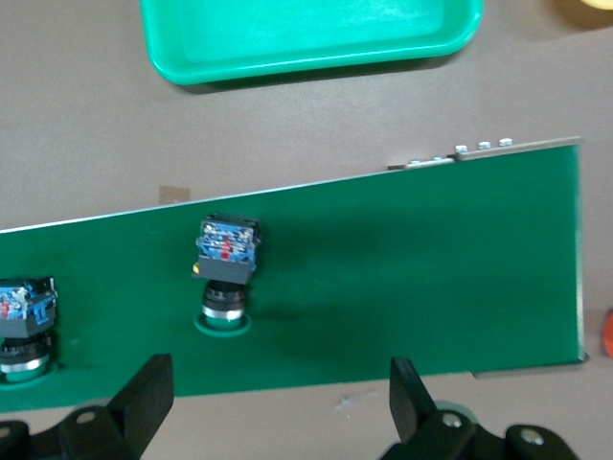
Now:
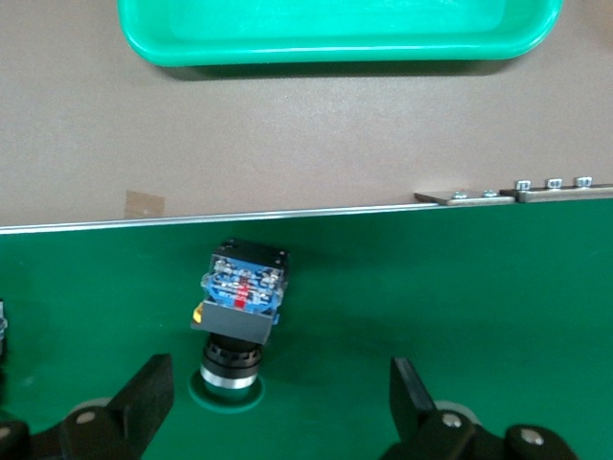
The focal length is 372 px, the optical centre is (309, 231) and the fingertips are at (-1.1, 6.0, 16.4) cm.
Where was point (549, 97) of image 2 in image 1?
[485, 80]
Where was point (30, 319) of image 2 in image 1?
[73, 289]
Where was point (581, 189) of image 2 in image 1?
[503, 147]
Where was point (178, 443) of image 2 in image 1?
[192, 367]
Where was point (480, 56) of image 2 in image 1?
[425, 54]
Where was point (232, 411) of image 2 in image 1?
[228, 335]
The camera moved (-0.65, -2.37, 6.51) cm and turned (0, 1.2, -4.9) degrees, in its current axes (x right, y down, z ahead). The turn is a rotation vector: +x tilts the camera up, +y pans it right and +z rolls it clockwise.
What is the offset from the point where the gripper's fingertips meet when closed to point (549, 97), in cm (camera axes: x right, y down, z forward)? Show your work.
In image 1: (485, 80)
Lens distortion: small
With the camera's turn undone = (485, 80) rotated by (0, -1.2, 4.9) degrees = (488, 97)
Disparity in x = 488 - 549 = -61 px
Pixels from centre = 488 - 309 = 179 px
Depth = (focal length * move right - pixels from centre * move ahead) / disparity = (372 * (-0.65) - 179 * 6.51) / (-61) = (-241.8 - 1165.29) / (-61) = -1407.09 / (-61) = 23.1 cm
Right of the camera ≈ 15.1 cm
Down from the camera ≈ -8.5 cm
From the fingertips = (right, down, depth) - fingertips = (15.1, -8.5, 23.1) - (-1.1, 6.0, 16.4) = (16.2, -14.5, 6.7) cm
Would closing now pinch that exact spot? no
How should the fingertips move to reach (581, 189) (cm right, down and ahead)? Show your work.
In image 1: (503, 147)
Lens distortion: small
With the camera's turn undone = (503, 147) rotated by (0, -1.2, 4.9) degrees = (500, 164)
Disparity in x = 500 - 581 = -81 px
Pixels from centre = 500 - 309 = 191 px
Depth = (focal length * move right - pixels from centre * move ahead) / disparity = (372 * (-0.65) - 191 * 6.51) / (-81) = (-241.8 - 1243.41) / (-81) = -1485.21 / (-81) = 18.3 cm
Right of the camera ≈ 13.6 cm
Down from the camera ≈ -2.1 cm
From the fingertips = (right, down, depth) - fingertips = (13.6, -2.1, 18.3) - (-1.1, 6.0, 16.4) = (14.7, -8.1, 1.9) cm
Would closing now pinch that exact spot? no
